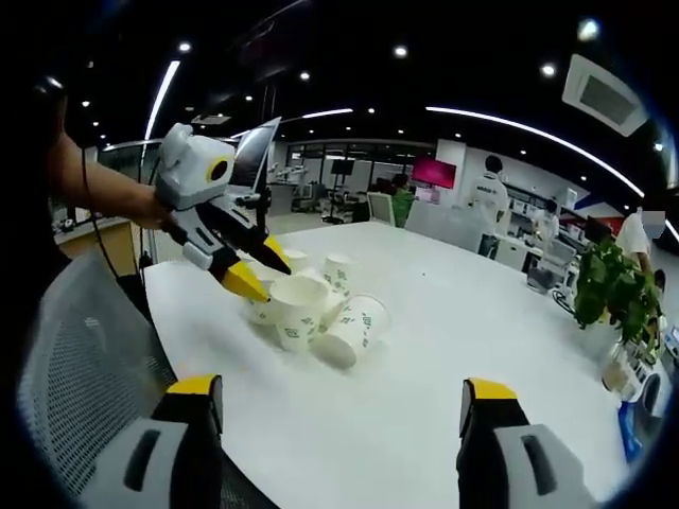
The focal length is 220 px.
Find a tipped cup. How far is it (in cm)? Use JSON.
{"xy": [355, 330], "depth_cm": 26.0}
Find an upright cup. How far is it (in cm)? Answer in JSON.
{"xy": [299, 308], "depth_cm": 24.7}
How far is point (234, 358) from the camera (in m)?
0.249
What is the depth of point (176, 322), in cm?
28.2
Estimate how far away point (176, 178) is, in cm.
15.6
